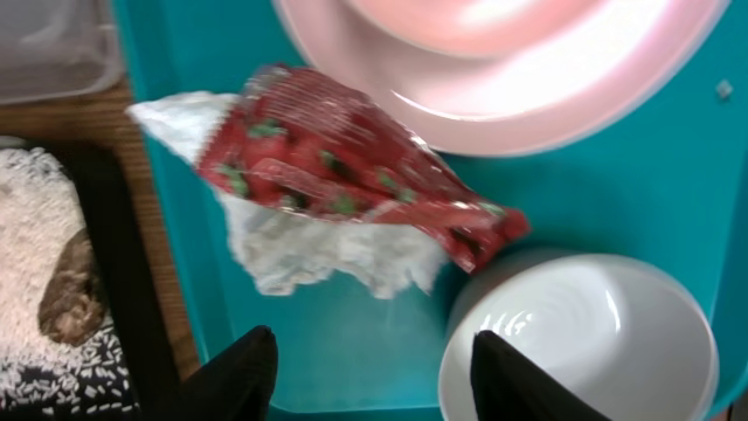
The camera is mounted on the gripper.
the red wrapper located at (307, 152) left/right from fingers: 1 in to the left
lateral move to align with the pink plate located at (520, 103): 3 in to the right
gripper lateral delta to the round whitish bowl located at (593, 313): 5 in to the right
vertical error from the gripper axis to the red wrapper located at (307, 152), wrist view: 1 in up
camera range to the red wrapper located at (307, 152): 6 in
